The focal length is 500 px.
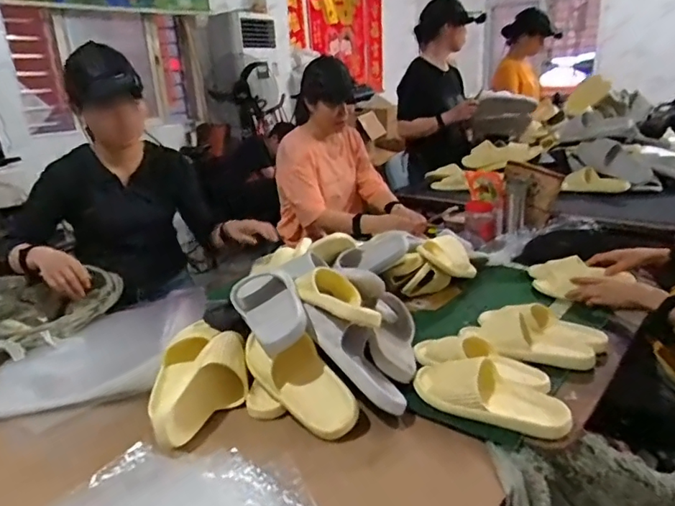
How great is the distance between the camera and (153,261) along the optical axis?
5.291 ft

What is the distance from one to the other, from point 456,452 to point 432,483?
2.38 inches

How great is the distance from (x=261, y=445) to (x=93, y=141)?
103.8 centimetres

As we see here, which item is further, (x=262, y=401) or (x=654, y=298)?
(x=654, y=298)

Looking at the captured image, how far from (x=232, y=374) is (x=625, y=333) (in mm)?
951

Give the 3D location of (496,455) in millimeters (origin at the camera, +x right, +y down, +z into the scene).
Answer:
(229, 291, 717)

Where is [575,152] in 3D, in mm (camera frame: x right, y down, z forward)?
(1100, -463, 2297)

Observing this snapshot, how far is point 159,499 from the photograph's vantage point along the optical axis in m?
0.620

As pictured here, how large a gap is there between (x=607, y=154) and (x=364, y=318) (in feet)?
5.652

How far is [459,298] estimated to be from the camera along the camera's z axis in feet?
3.951

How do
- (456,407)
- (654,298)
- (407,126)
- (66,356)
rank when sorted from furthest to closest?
(407,126), (654,298), (66,356), (456,407)

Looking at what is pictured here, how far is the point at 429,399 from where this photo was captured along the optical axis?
32.62 inches

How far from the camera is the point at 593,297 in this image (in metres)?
1.219

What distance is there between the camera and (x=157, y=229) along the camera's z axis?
1625mm

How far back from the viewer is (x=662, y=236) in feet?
5.110

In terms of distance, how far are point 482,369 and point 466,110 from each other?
5.752 ft

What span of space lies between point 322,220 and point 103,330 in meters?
0.869

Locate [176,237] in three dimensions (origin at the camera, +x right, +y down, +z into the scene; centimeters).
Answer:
(-53.9, -5.2, 170.0)

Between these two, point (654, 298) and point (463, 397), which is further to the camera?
point (654, 298)

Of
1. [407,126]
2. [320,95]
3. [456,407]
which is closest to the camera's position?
[456,407]

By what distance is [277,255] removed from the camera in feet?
4.504

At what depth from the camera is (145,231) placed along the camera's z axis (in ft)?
5.203

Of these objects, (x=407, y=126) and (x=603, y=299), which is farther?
(x=407, y=126)
